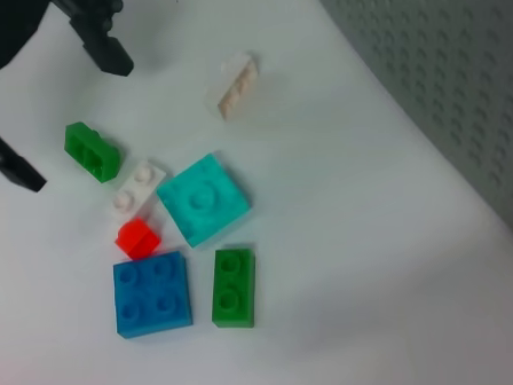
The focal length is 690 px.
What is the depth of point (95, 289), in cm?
31.7
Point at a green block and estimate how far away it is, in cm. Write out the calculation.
Location: (94, 151)
Edges: (66, 127), (118, 171)
Apparent size = sqrt((118 - 66)**2 + (171 - 127)**2) = 68 px
True size ~ 3.6 cm
Distance = focal length * true size / apparent size = 690 * 3.6 / 68 = 36.5 cm
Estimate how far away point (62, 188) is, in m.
0.349
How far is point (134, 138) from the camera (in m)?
0.351
